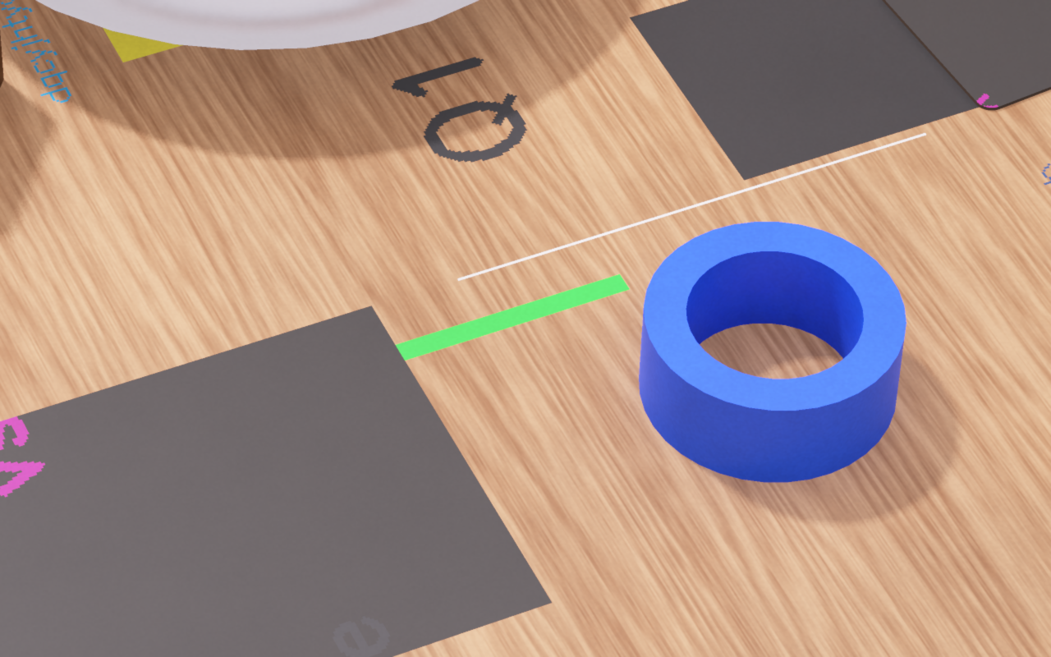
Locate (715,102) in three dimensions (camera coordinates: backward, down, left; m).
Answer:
(-0.871, -0.044, -0.037)

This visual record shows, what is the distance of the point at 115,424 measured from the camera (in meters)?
0.808

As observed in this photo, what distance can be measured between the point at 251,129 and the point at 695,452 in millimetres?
118

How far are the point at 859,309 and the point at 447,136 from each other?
0.098m

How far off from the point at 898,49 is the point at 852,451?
11.1 centimetres

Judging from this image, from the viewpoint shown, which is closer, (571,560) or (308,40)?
(571,560)

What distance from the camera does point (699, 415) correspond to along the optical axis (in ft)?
2.613

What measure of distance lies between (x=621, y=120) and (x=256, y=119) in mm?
70

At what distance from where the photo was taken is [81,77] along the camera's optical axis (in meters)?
0.871

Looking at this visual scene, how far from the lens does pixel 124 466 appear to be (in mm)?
801

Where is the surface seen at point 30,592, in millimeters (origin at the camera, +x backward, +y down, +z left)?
(-780, 46, 86)

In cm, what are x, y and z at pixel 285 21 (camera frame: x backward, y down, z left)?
(-85.9, -5.9, 4.6)

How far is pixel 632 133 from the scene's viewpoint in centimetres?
86.4

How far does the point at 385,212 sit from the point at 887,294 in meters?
0.101

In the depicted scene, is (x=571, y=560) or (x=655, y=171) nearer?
(x=571, y=560)

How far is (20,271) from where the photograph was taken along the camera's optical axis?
83.4 centimetres

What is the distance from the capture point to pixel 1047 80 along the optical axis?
34.52 inches

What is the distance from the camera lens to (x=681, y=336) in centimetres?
80.1

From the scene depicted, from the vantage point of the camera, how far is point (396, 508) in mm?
796

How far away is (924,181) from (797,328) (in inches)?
1.87
